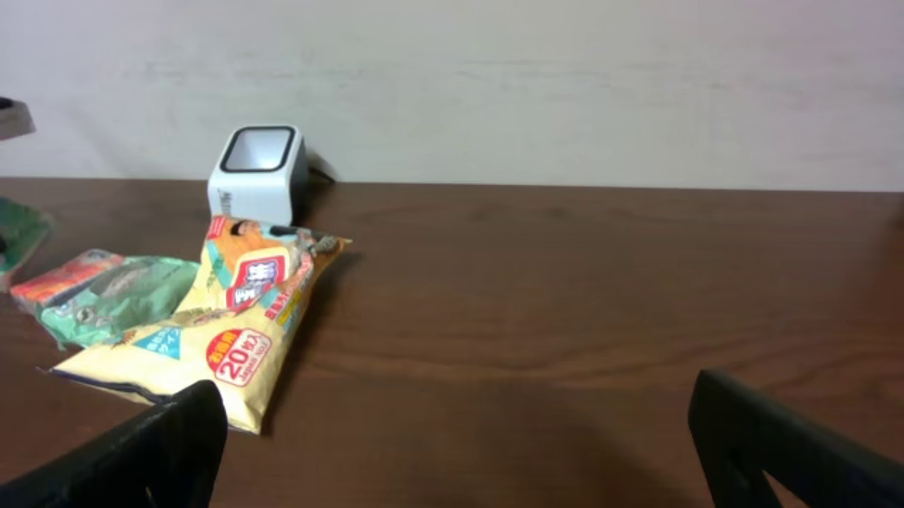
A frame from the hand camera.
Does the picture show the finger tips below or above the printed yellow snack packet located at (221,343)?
below
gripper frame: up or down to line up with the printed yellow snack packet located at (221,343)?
down
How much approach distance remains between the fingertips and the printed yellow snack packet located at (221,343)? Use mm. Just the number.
166
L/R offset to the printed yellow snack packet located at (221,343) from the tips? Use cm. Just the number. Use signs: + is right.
-14.5
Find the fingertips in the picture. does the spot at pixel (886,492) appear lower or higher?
lower
